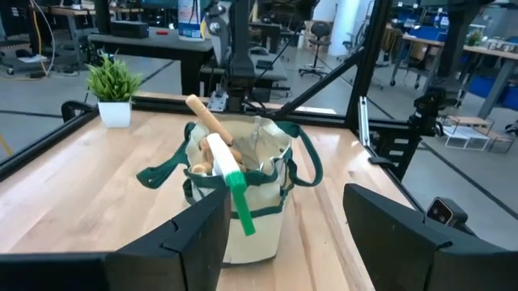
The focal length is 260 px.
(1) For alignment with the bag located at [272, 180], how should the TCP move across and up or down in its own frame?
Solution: 0.001 m to the right and 0.068 m down.
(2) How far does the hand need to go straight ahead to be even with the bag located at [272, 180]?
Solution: 0.146 m.
